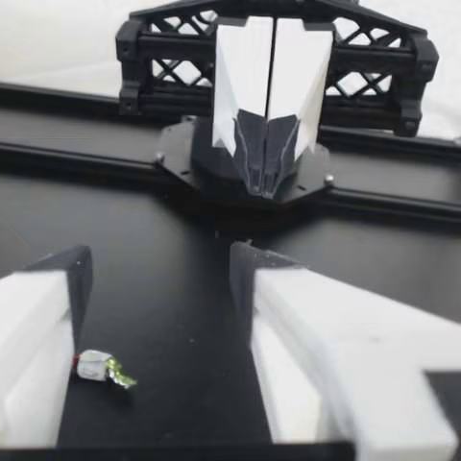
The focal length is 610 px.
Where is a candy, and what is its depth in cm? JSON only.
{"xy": [101, 367], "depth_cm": 42.9}
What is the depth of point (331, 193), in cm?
65.3
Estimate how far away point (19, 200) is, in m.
0.624
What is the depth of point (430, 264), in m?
0.583
